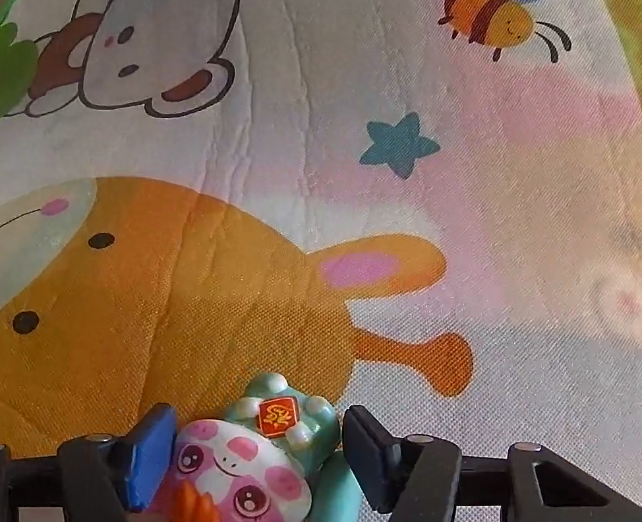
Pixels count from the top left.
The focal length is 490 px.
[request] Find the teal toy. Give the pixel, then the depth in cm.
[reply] <333, 503>, 13.0 cm
